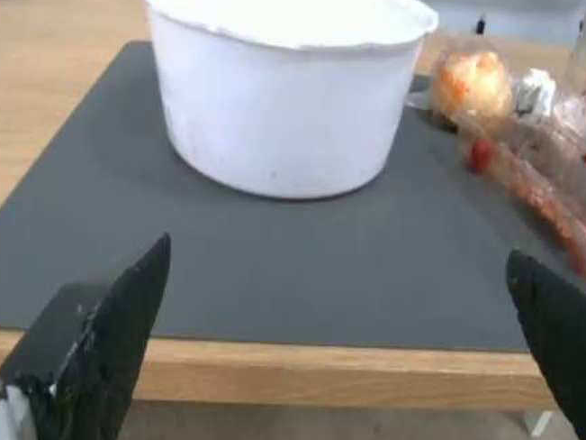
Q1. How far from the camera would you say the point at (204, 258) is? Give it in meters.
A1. 0.278m.

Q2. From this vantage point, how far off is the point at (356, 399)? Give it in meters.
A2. 0.238m.

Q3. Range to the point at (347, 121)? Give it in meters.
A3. 0.308m.

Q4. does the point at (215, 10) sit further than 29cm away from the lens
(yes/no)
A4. Yes.

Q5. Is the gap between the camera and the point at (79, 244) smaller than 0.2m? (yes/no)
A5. No.

